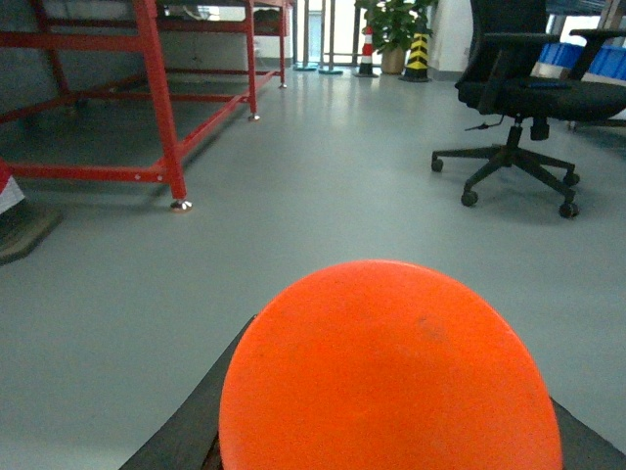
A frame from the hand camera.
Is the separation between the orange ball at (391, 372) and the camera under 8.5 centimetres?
yes
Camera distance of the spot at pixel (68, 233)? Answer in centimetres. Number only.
128.2
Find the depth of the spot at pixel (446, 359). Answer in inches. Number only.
2.6
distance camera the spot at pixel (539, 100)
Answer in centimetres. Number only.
130.7
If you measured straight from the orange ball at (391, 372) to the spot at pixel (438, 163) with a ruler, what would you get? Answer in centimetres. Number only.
193.0
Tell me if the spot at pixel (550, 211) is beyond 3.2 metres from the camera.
no
